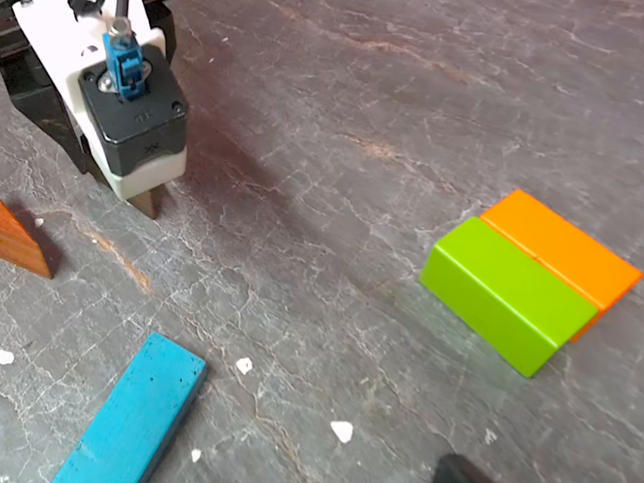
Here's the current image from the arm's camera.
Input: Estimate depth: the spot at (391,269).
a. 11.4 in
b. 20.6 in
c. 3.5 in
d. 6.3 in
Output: a. 11.4 in
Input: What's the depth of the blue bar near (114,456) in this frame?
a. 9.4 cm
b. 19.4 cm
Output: b. 19.4 cm
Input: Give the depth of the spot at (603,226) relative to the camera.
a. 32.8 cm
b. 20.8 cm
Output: a. 32.8 cm
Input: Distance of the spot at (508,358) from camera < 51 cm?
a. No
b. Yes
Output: b. Yes
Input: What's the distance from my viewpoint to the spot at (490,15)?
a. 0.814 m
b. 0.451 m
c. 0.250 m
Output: b. 0.451 m
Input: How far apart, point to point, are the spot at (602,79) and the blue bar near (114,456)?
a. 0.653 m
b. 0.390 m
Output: b. 0.390 m
